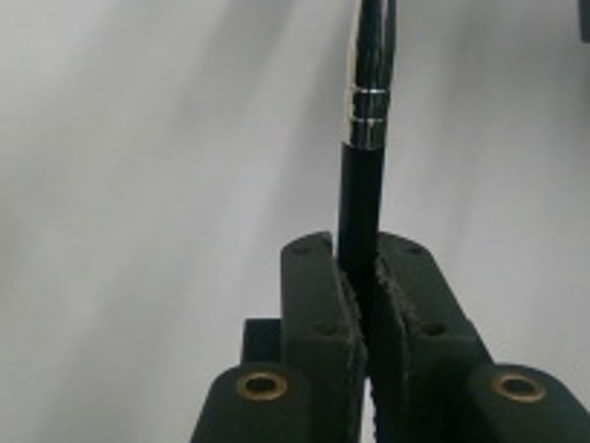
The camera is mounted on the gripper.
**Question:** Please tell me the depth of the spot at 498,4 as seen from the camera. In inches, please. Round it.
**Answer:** I'd estimate 12 in.

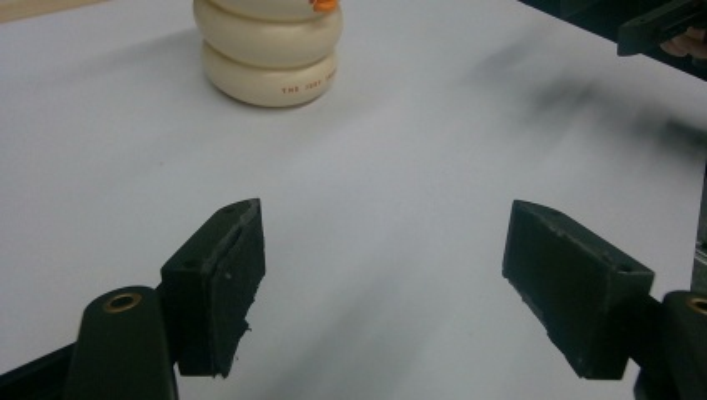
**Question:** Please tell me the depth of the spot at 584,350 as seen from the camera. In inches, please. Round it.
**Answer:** I'd estimate 3 in.

